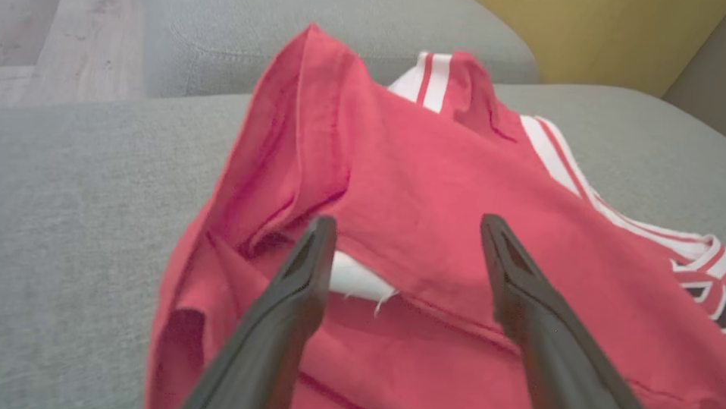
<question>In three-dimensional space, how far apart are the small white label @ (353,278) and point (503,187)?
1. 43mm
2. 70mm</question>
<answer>2</answer>
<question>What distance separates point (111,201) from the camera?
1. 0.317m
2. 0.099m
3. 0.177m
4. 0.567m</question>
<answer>3</answer>
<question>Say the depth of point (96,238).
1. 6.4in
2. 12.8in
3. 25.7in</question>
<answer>1</answer>
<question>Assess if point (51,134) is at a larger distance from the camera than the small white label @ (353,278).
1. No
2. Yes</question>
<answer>2</answer>
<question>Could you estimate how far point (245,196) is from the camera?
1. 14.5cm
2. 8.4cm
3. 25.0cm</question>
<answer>1</answer>
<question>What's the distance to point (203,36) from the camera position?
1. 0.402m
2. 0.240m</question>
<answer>1</answer>
